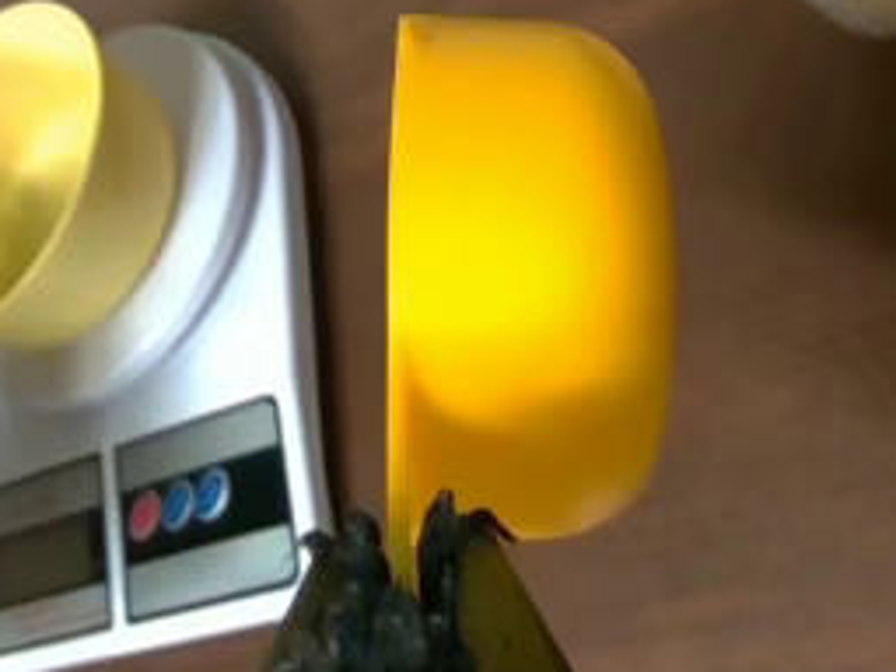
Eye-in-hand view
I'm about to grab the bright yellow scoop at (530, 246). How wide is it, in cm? Something like 2.9cm.
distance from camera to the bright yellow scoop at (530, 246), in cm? Around 11.1cm.
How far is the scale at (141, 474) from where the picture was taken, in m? It's about 0.360m away.
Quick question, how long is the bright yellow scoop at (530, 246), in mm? I'd guess 56mm.
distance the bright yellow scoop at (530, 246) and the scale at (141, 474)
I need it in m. 0.276m
